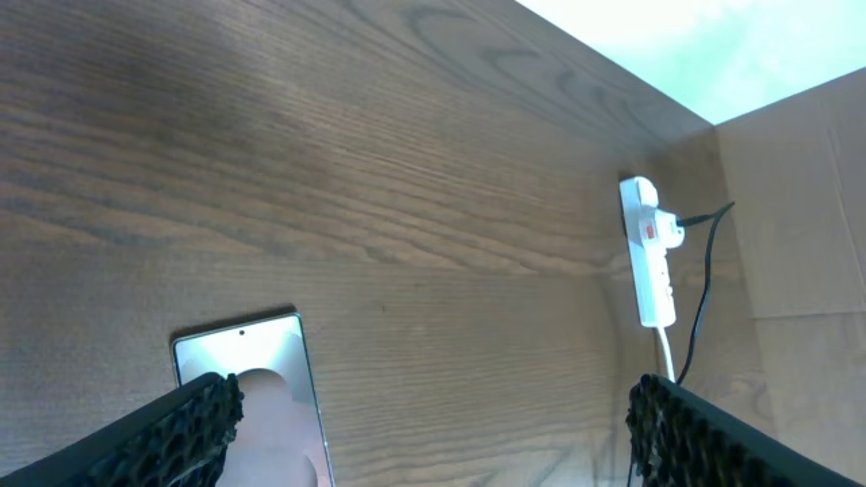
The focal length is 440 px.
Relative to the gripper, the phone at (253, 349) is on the left.
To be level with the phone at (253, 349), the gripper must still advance 15 centimeters.
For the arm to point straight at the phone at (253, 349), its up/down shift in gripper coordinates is 11 centimeters down.
